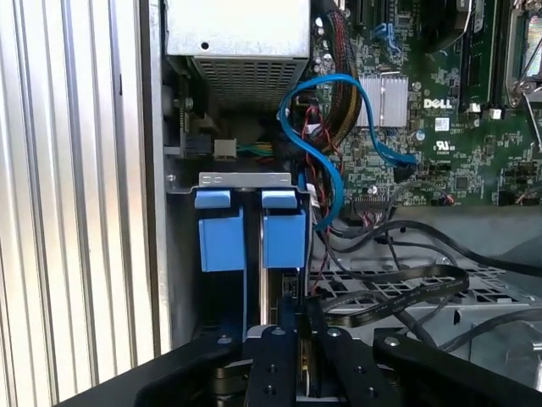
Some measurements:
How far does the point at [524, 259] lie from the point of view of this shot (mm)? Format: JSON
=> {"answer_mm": 263}
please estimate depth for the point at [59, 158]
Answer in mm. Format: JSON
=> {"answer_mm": 302}
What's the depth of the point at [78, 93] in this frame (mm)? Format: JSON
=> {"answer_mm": 298}
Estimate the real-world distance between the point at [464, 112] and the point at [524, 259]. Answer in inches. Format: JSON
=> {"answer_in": 5.3}
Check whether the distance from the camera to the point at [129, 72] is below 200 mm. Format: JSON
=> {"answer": false}
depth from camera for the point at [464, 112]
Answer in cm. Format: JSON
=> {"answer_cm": 29.6}
